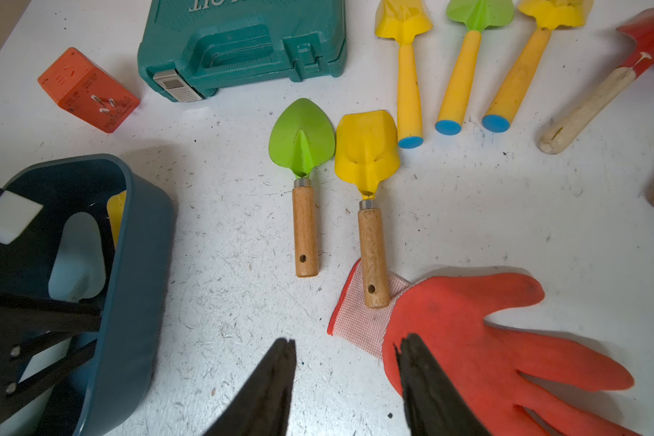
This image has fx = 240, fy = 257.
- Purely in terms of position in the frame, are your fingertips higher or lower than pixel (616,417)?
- higher
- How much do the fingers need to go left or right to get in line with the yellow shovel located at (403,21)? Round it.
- right: 7 centimeters
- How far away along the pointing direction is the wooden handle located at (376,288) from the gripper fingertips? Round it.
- 10 centimeters
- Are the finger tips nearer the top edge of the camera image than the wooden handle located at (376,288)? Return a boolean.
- false
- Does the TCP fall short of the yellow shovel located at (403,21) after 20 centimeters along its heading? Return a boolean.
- true
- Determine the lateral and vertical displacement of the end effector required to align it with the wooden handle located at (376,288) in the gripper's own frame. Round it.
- right: 3 centimeters and down: 6 centimeters
